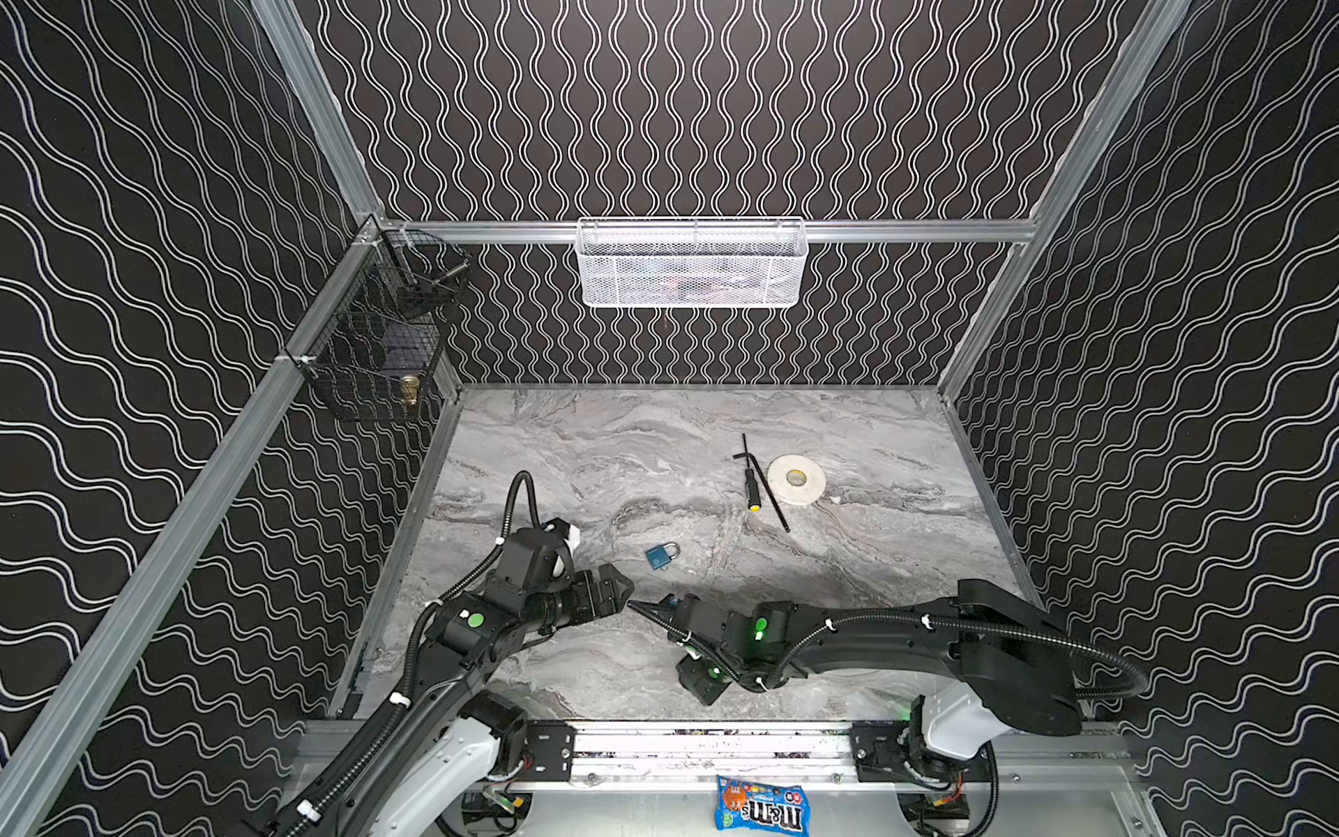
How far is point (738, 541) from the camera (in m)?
0.98
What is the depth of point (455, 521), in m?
1.00
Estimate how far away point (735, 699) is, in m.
0.81
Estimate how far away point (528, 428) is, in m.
1.15
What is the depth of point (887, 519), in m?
1.01
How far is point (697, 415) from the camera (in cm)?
117.5
